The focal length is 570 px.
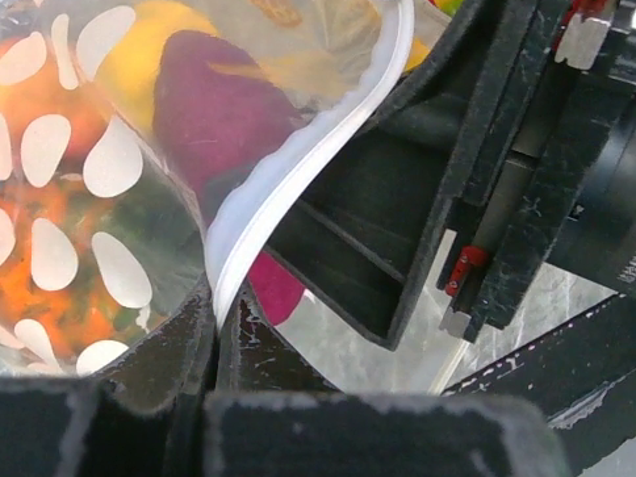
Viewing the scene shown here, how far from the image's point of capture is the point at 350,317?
16.4cm

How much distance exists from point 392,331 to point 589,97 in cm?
7.4

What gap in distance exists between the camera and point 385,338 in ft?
0.524

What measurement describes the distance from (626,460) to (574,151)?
1.533 ft

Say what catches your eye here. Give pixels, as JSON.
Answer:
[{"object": "orange pineapple", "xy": [37, 277]}]

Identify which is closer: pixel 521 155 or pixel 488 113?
pixel 488 113

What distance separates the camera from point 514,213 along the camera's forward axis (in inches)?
5.42

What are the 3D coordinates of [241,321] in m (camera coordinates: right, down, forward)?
(-0.015, 0.015, 0.105)

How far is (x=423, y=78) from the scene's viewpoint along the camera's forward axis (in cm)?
12.4

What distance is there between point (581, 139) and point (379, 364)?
306mm

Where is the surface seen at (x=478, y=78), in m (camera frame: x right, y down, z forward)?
(0.033, -0.033, 0.120)

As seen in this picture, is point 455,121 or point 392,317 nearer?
point 455,121

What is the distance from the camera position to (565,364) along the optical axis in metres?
0.475

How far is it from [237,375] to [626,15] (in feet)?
0.330

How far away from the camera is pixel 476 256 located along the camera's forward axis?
15.5cm

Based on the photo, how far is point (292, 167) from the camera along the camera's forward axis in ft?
0.407

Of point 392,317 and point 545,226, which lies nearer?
point 545,226

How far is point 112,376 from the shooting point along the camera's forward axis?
78 millimetres
